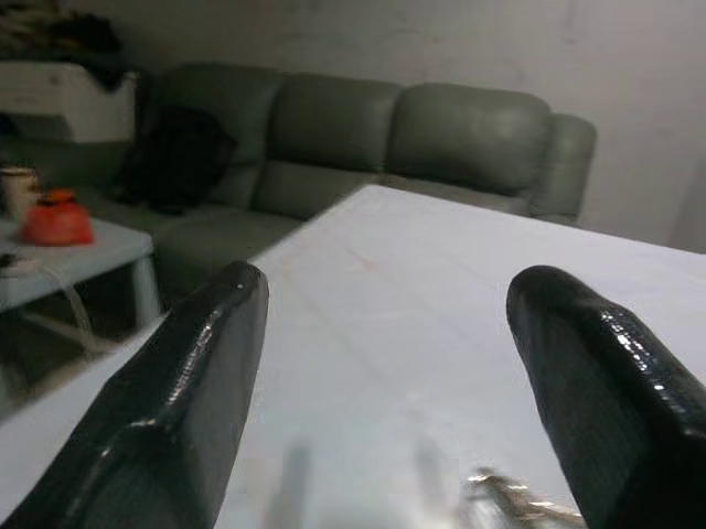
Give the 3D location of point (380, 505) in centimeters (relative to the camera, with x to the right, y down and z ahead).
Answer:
(1.4, 12.7, 23.0)

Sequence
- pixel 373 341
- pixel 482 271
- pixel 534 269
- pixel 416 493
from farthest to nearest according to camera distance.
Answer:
pixel 482 271
pixel 373 341
pixel 416 493
pixel 534 269

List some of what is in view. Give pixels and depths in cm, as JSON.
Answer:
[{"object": "keys", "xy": [517, 499], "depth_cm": 24.1}]

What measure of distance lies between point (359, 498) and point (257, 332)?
17.8 centimetres

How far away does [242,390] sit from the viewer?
0.081 metres

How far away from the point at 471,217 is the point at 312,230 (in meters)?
0.375

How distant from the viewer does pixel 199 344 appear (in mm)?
66

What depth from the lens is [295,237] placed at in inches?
23.07

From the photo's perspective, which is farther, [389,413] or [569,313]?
[389,413]

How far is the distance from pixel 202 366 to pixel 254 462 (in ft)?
0.681

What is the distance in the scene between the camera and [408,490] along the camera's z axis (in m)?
0.240

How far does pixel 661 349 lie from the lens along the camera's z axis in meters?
0.065

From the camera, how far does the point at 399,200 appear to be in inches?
35.02

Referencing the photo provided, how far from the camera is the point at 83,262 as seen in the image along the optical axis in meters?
1.005

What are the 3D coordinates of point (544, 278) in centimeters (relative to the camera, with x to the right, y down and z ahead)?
(4.0, 0.4, 9.2)

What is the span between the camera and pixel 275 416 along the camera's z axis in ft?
0.917

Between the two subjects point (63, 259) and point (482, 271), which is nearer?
point (482, 271)

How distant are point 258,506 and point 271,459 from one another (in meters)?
0.030
